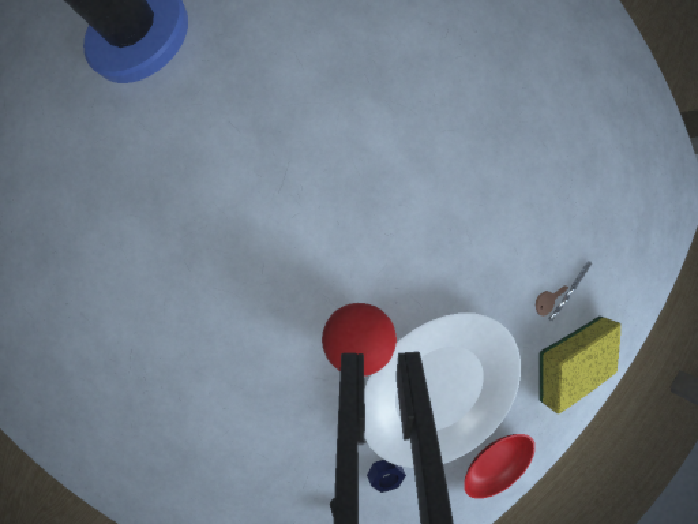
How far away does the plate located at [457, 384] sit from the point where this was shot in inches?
Estimated at 11.8 inches.
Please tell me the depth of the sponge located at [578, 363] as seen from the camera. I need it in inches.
The depth is 11.5 inches.
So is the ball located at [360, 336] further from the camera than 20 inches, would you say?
No
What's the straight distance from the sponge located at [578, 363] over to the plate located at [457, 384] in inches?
About 5.5 inches apart.
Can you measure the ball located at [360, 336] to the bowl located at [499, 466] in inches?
Roughly 11.4 inches.
